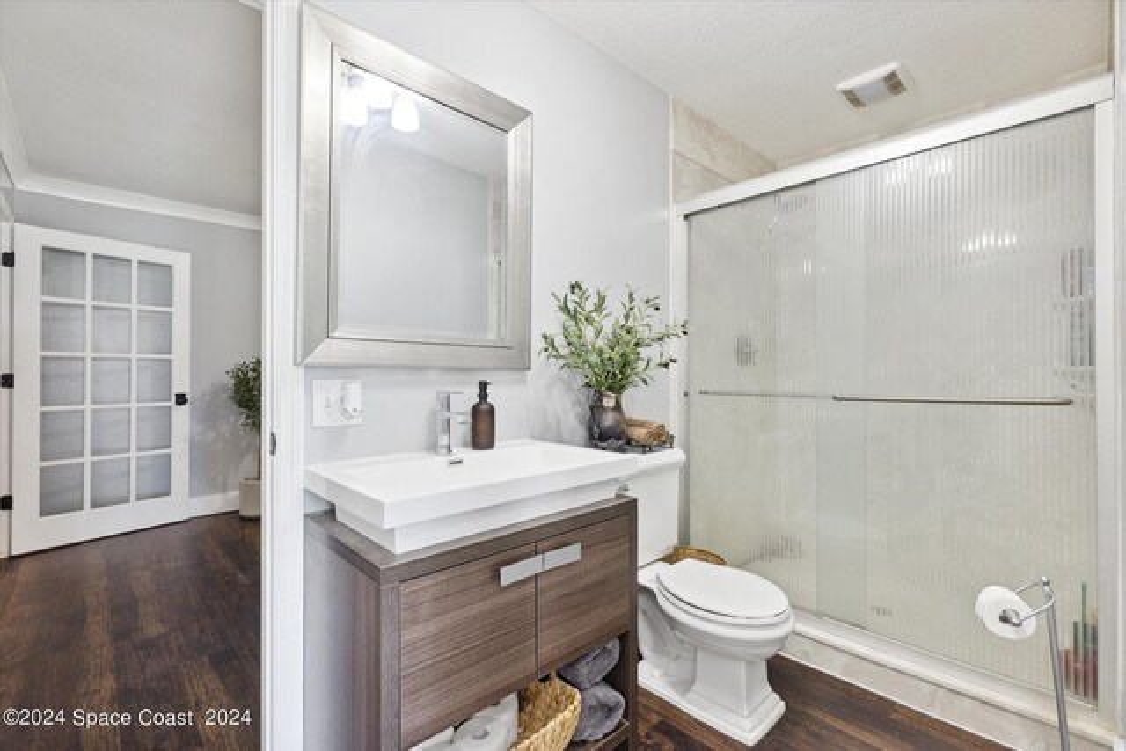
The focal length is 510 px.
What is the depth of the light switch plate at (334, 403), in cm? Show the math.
Endpoints: (311, 403), (363, 403)
True size: about 13.5 cm
Size in pixels = 363 - 311 = 52 px
Distance = focal length * true size / size in pixels = 510 * 13.5 / 52 = 132.4 cm
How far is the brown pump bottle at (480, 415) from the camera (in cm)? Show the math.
Endpoints: (482, 379), (482, 450)
True size: about 21.5 cm
Size in pixels = 450 - 379 = 71 px
Distance = focal length * true size / size in pixels = 510 * 21.5 / 71 = 154.4 cm
